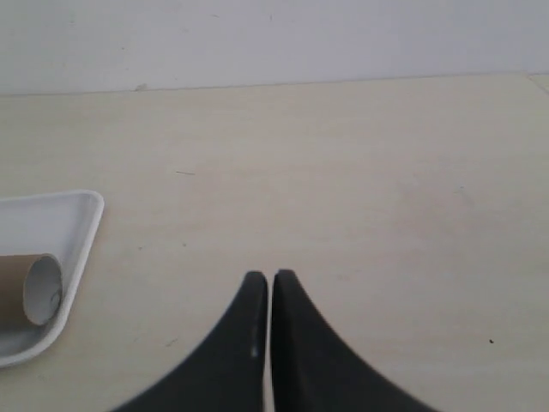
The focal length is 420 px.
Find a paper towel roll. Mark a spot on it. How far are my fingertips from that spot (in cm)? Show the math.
Where the fingertips would meet: at (271, 300), depth ≈ 12.0 cm
Paper towel roll: at (31, 287), depth ≈ 31.6 cm
Ahead = object depth − fingertip depth = 31.6 − 12.0 = 19.6 cm
Right of the fingertips ≈ -17.8 cm
Down from the fingertips ≈ 4.1 cm
Total distance = √(ahead² + right² + down²) = √(19.6² + (-17.8)² + 4.1²) = 26.8 cm
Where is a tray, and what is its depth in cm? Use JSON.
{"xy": [56, 223], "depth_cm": 41.9}
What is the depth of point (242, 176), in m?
0.47
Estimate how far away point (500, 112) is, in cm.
55.1
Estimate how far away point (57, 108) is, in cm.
64.6
